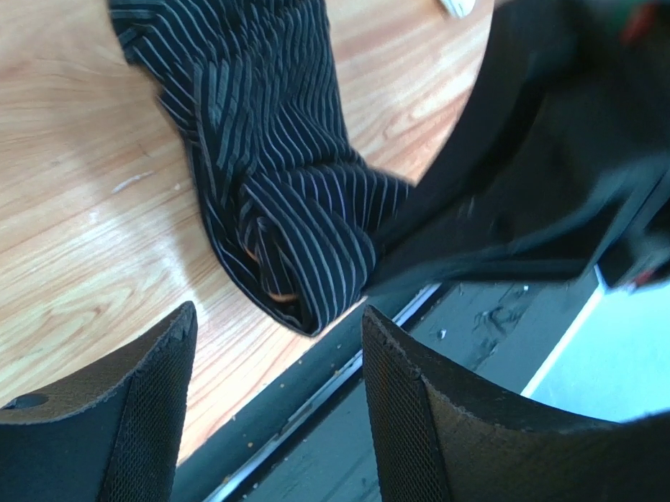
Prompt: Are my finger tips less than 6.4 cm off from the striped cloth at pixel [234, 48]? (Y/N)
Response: N.

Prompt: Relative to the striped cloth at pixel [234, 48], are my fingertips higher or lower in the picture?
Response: Lower.

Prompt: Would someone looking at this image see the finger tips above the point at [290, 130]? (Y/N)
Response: N.

